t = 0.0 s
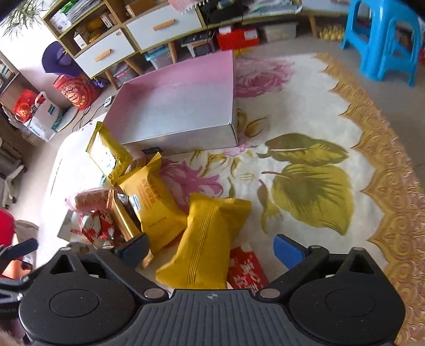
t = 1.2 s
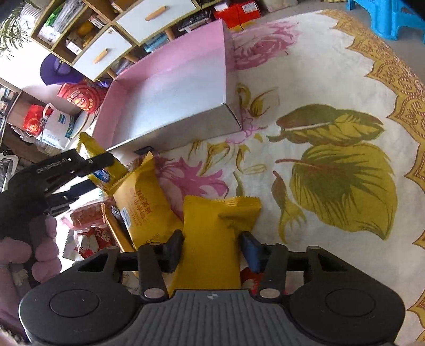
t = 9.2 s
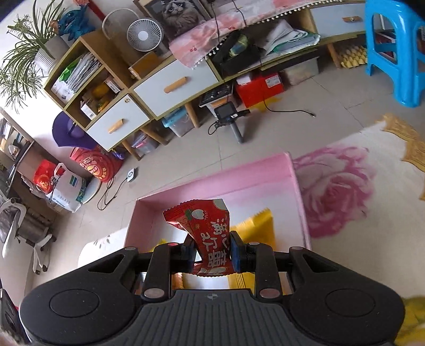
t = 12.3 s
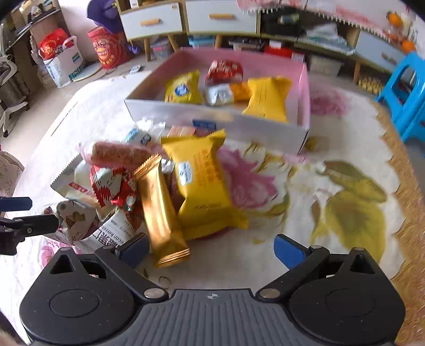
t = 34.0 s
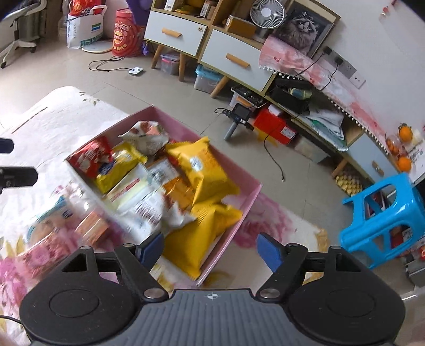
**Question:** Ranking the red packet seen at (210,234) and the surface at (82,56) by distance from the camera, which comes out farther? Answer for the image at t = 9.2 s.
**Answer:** The surface at (82,56)

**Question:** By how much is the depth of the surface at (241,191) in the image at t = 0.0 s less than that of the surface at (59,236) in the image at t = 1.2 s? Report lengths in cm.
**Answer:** 13.0 cm

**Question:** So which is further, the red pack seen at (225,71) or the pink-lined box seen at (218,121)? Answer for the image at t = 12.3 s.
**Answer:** The red pack

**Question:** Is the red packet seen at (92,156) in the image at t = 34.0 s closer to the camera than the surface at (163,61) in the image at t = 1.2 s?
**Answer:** Yes

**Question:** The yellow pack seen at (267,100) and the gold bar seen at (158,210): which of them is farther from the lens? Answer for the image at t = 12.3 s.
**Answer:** The yellow pack

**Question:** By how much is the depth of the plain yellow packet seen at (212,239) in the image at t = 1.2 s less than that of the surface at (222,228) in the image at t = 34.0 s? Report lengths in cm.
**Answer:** 13.3 cm

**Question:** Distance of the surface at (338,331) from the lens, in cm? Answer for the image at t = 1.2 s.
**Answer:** Approx. 3.4 cm

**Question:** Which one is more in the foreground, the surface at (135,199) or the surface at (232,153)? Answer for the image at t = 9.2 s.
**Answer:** The surface at (232,153)

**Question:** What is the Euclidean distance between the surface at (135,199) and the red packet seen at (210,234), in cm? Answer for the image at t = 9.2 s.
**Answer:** Approx. 96.6 cm

